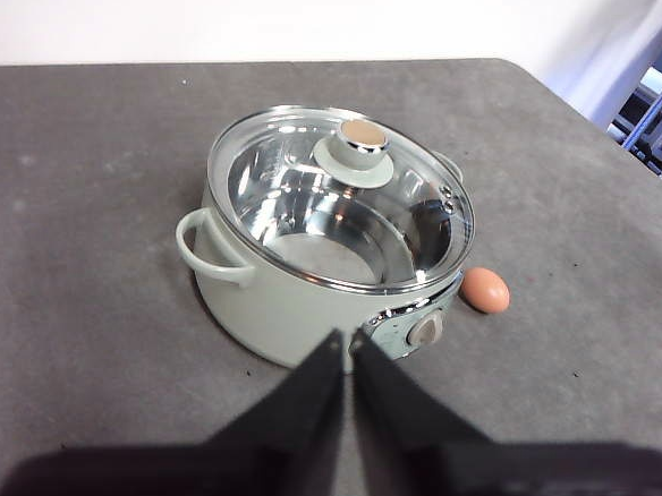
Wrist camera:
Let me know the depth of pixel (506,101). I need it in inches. About 37.7 in.
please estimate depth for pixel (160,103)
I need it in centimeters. About 71.3 cm.
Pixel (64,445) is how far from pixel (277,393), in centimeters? About 36.1 cm.
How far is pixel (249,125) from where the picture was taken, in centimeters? About 47.9 cm.
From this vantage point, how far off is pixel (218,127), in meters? About 0.699 m.
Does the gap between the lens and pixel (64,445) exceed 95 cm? No.
